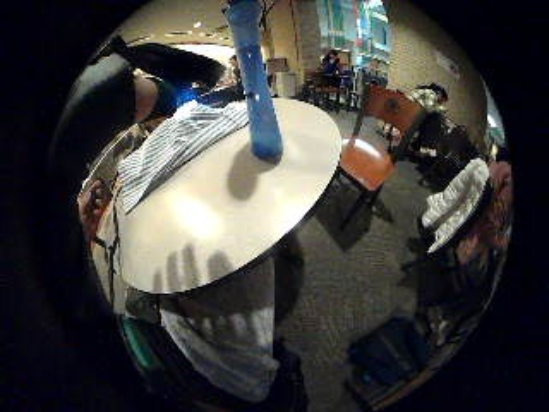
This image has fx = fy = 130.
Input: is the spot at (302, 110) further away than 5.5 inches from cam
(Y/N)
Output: Y
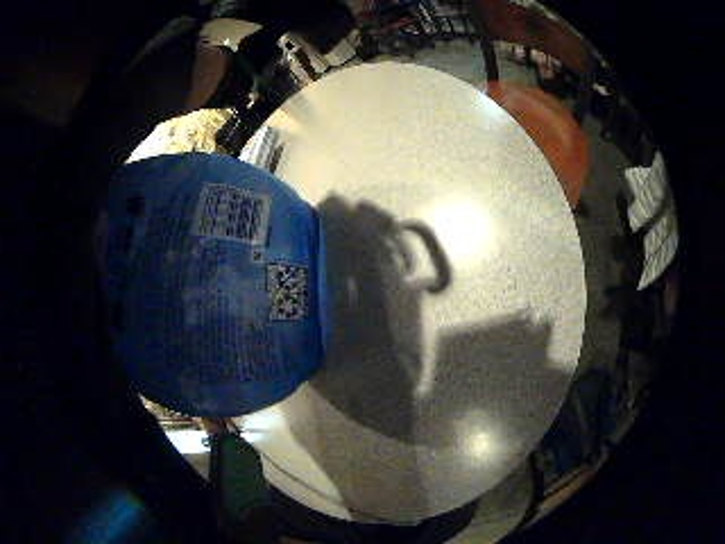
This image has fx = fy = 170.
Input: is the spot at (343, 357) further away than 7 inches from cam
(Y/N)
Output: N
